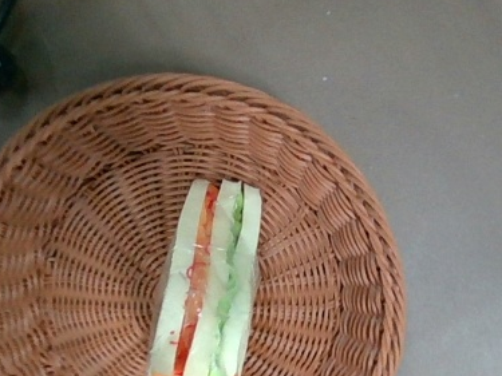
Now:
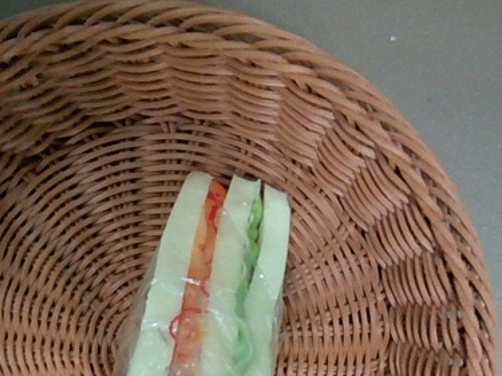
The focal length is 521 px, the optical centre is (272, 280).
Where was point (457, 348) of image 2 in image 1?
[377, 281]
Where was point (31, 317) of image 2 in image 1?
[94, 287]
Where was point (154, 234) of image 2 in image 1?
[173, 224]
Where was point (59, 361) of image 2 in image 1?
[114, 317]
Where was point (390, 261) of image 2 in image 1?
[334, 230]
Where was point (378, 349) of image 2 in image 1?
[333, 292]
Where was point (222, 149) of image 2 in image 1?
[215, 163]
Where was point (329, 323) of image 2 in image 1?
[297, 275]
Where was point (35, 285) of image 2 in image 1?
[95, 265]
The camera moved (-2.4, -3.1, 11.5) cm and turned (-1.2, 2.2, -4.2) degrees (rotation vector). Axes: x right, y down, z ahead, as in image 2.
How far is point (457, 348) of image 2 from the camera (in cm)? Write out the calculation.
Match in image 1: (377, 281)
Lens distortion: small
Without the rotation = (377, 281) rotated by (1.2, -2.2, 4.2) degrees = (356, 277)
Disparity in x = 356 - 457 = -101 px
Pixels from centre = 356 - 272 = 84 px
Depth = (focal length * move right - pixels from centre * move ahead) / disparity = (521 * (-2.4) - 84 * 11.5) / (-101) = (-1250.4 - 966) / (-101) = -2216.4 / (-101) = 21.9 cm
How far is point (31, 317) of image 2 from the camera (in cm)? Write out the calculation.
Match in image 1: (94, 287)
Lens distortion: small
Without the rotation = (94, 287) rotated by (1.2, -2.2, 4.2) degrees = (72, 262)
Disparity in y = 262 - 317 = -55 px
Pixels from centre = 262 - 280 = -18 px
Depth = (focal length * move down - pixels from centre * move ahead) / disparity = (521 * (-3.1) - (-18) * 11.5) / (-55) = (-1615.1 - (-207)) / (-55) = -1408.1 / (-55) = 25.6 cm
